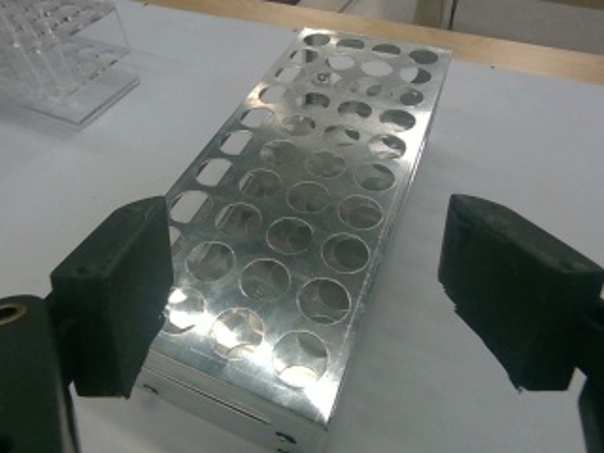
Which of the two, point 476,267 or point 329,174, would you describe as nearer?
point 476,267

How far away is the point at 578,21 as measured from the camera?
5.893 feet

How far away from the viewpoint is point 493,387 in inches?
8.08

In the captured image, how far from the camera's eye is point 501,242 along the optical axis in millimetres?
84

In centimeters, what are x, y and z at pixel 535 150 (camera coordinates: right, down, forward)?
(17.4, -5.7, 31.7)

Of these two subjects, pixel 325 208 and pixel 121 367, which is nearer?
pixel 121 367

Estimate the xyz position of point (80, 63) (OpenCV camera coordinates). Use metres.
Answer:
(-0.187, -0.138, 0.332)

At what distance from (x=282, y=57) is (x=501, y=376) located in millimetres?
221

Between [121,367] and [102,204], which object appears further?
[102,204]

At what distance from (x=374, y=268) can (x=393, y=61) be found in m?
0.15

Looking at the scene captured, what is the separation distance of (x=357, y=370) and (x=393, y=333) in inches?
1.15

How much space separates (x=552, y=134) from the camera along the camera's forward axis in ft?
1.08

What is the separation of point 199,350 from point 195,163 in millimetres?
96

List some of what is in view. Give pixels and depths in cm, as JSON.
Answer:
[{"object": "metal rack", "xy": [321, 170], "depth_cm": 19.5}]

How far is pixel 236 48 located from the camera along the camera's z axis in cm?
41.7

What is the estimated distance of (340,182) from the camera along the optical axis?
0.19 m

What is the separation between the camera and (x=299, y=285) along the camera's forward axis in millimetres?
155

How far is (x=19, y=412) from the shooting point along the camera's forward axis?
47mm
